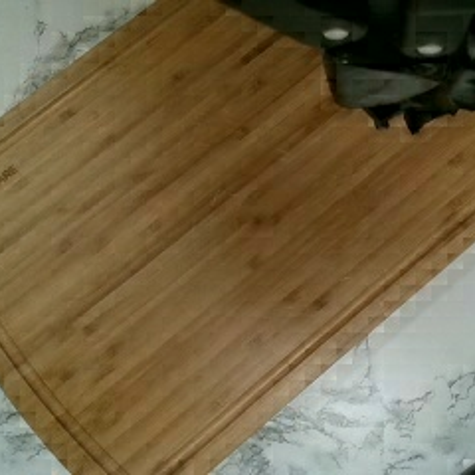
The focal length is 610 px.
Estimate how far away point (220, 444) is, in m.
0.410
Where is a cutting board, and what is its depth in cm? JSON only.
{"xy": [208, 268], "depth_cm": 42.8}
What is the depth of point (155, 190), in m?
0.441
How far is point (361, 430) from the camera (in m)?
0.418
